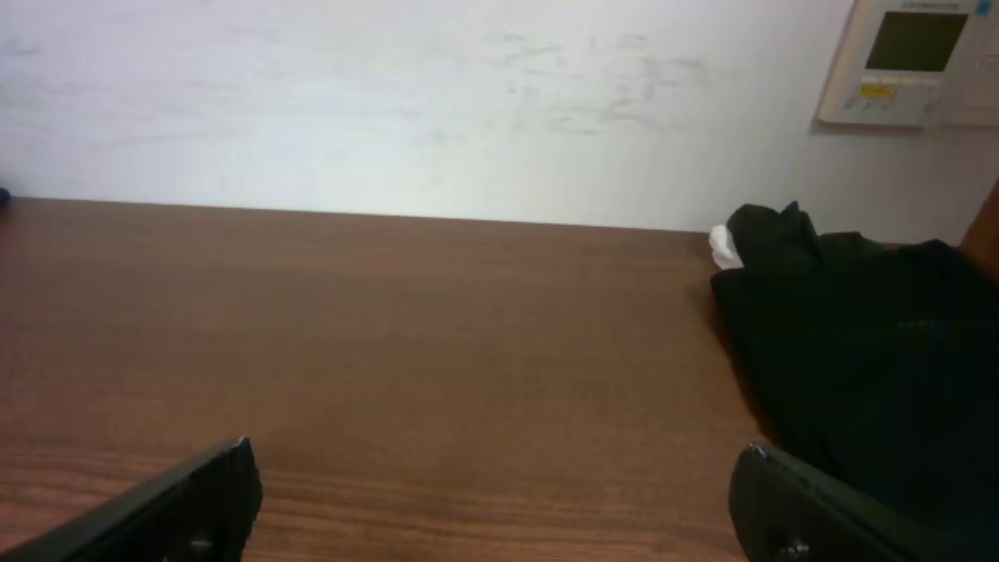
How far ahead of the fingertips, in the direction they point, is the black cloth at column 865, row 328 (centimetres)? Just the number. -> 28.7
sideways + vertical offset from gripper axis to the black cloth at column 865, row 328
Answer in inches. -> 11.8 right; 5.3 down
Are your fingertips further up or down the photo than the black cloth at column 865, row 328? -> down
